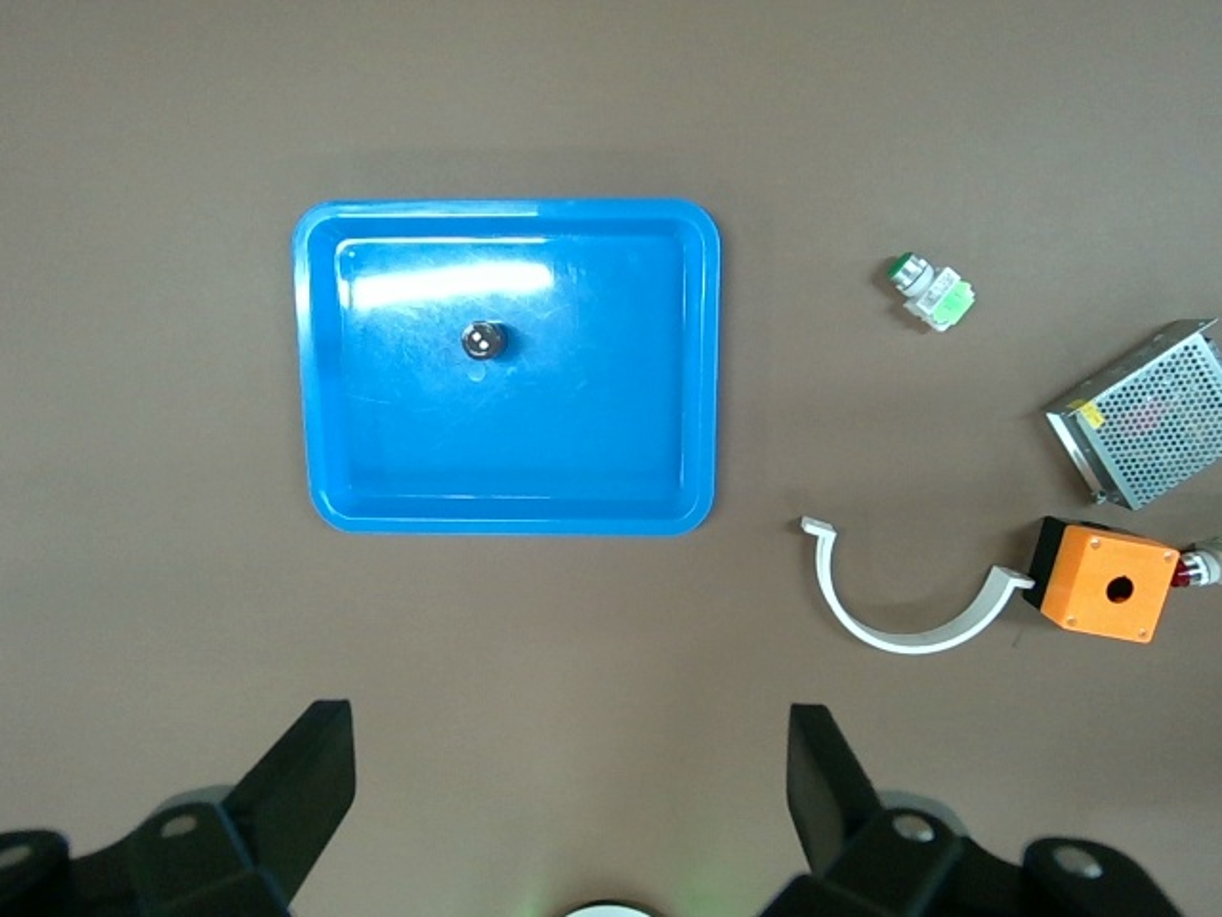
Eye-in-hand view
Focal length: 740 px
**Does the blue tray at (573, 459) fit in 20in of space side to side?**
Yes

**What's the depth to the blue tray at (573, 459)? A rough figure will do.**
In this image, the depth of the blue tray at (573, 459) is roughly 24in.

